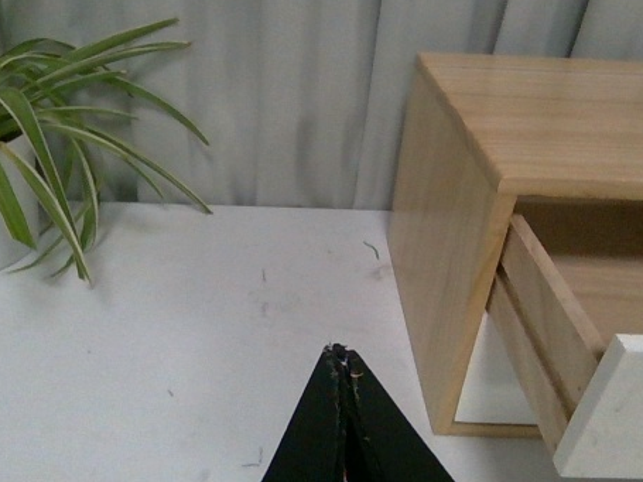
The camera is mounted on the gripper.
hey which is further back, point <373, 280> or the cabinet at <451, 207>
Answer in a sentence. Between point <373, 280> and the cabinet at <451, 207>, the greater distance from the camera belongs to point <373, 280>.
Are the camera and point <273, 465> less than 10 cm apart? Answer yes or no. Yes
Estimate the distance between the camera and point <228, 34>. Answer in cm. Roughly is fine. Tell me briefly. Point <228, 34> appears at a camera distance of 57 cm.
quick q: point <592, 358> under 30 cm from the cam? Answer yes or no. Yes
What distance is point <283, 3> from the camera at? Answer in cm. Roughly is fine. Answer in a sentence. By my estimate, point <283, 3> is 54 cm from the camera.
